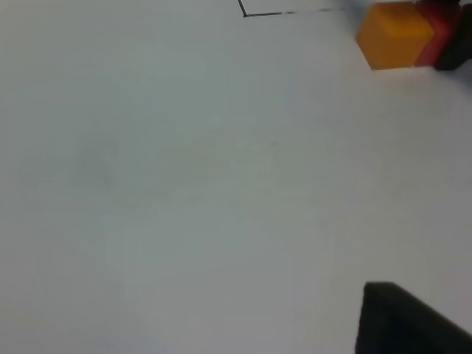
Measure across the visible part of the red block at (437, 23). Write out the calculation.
Actual span ≈ 4.6 cm
Edges: (437, 58), (438, 2)
Span in pixels = sqrt((438 - 437)^2 + (58 - 2)^2) = 56 px
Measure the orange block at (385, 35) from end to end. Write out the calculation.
Actual span ≈ 6.3 cm
Edges: (356, 37), (432, 33)
Span in pixels = sqrt((432 - 356)^2 + (37 - 33)^2) = 76 px
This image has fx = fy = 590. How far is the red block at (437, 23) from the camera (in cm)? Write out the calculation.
Depth = focal length * actual span / span in pixels = 590 * 4.6 / 56 = 48.5 cm
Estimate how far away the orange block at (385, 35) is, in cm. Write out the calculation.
Depth = focal length * actual span / span in pixels = 590 * 6.3 / 76 = 48.9 cm
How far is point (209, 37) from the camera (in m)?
0.519
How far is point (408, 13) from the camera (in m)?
0.498
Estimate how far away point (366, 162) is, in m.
0.448
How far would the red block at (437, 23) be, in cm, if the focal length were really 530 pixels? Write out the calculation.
Depth = focal length * actual span / span in pixels = 530 * 4.6 / 56 = 43.5 cm
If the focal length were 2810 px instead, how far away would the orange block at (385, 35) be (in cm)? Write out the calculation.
Depth = focal length * actual span / span in pixels = 2810 * 6.3 / 76 = 232.9 cm
